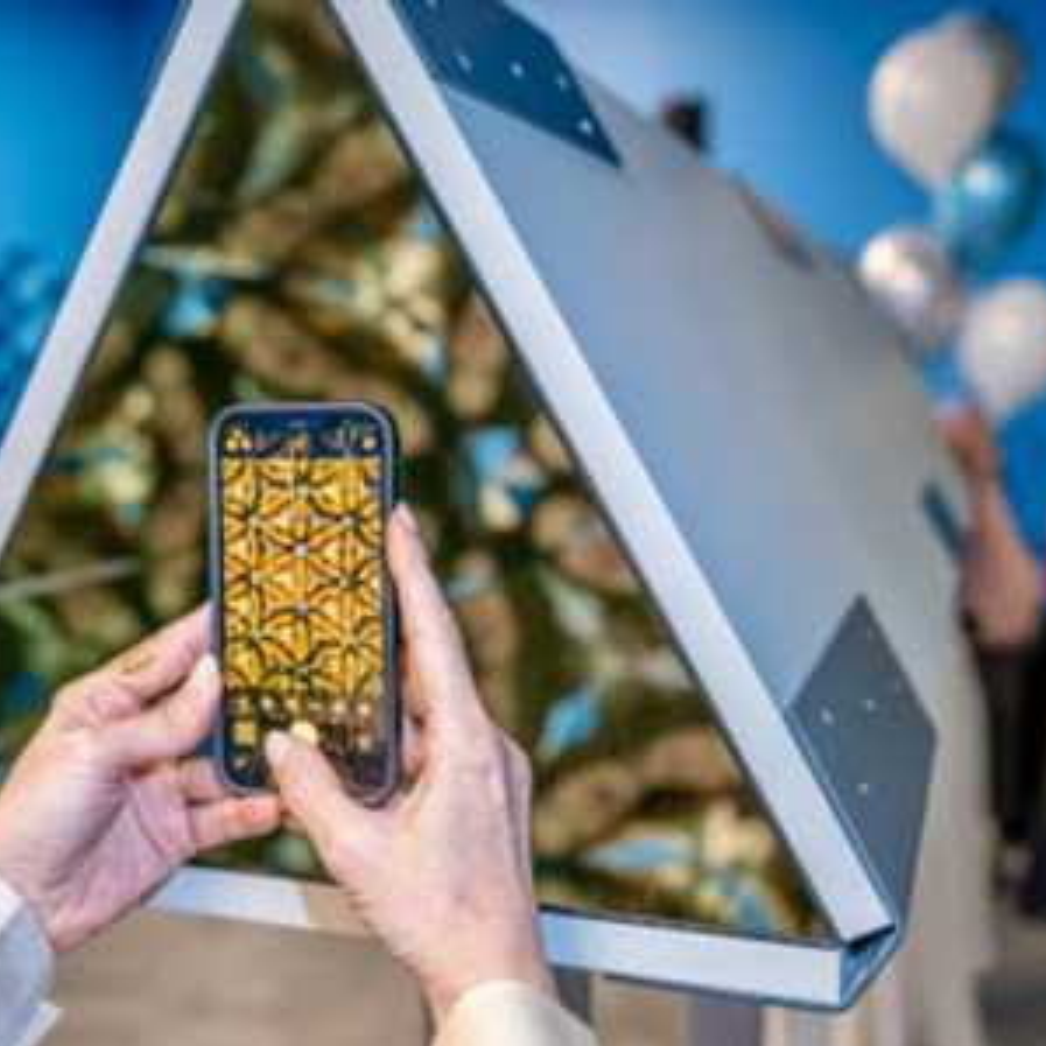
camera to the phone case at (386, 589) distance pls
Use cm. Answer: Maybe 71.7 cm.
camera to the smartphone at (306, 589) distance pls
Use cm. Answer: Maybe 72.9 cm.
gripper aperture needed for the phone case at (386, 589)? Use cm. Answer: Something like 6.5 cm.
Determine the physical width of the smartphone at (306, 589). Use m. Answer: Somewhere near 0.065 m.
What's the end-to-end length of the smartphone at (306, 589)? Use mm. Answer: Around 146 mm, longest side.
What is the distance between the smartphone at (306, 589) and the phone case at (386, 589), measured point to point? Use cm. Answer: Close to 3.2 cm.
